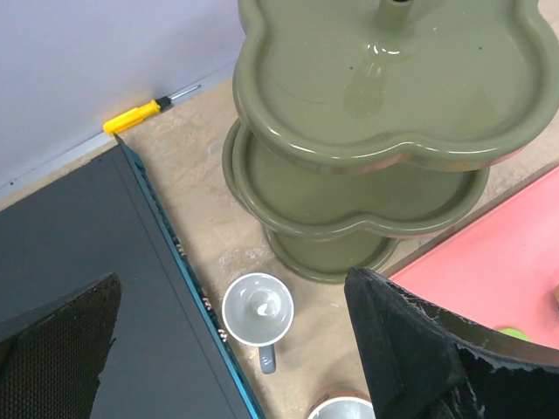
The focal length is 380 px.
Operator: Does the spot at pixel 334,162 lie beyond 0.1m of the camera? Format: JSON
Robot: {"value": true}
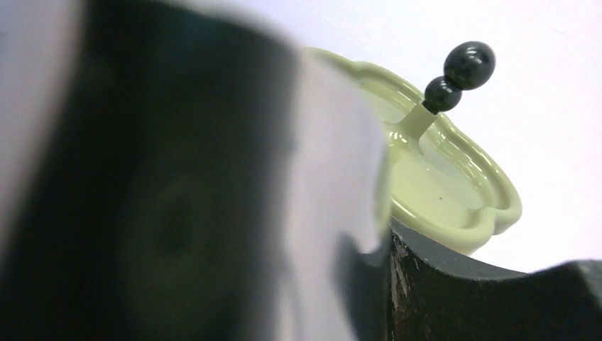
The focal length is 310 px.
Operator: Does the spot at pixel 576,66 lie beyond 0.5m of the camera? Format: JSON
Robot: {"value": false}
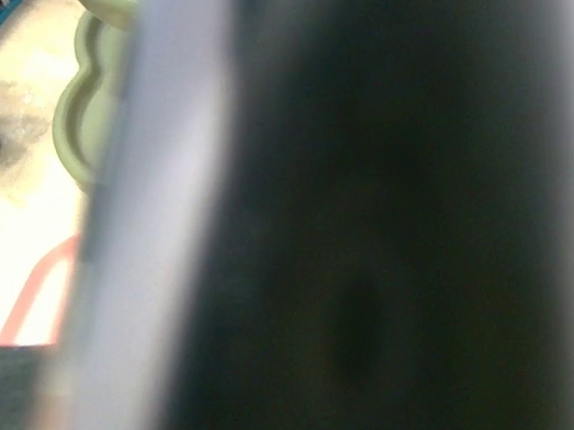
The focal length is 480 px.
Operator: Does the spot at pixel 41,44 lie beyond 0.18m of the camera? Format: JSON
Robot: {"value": true}
